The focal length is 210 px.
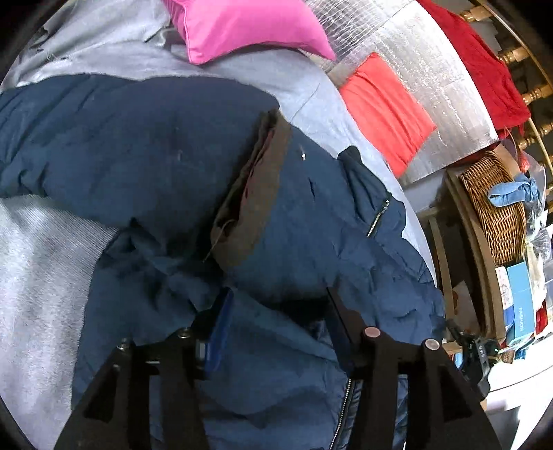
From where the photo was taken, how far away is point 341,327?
8.4 cm

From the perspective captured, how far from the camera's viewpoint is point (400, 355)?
62 mm

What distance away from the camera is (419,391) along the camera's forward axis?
4.8 cm

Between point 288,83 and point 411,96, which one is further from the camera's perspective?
point 411,96

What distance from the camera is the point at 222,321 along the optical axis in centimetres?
8.5

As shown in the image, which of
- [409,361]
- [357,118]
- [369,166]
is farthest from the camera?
[357,118]

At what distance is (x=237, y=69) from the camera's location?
272mm

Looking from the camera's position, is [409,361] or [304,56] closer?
[409,361]

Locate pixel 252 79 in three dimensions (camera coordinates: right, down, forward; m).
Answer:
(-0.041, -0.270, 0.288)

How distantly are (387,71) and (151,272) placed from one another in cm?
89.0

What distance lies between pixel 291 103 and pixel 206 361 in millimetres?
393

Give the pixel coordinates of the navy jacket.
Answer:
[145,145]

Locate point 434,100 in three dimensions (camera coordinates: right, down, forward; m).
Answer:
(0.644, -0.556, 0.543)

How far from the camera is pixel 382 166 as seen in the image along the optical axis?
54.8cm

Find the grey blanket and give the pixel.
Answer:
(37, 277)

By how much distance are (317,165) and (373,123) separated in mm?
514

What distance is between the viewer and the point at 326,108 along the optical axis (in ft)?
1.224

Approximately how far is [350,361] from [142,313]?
10.4cm

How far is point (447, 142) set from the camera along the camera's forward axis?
637mm
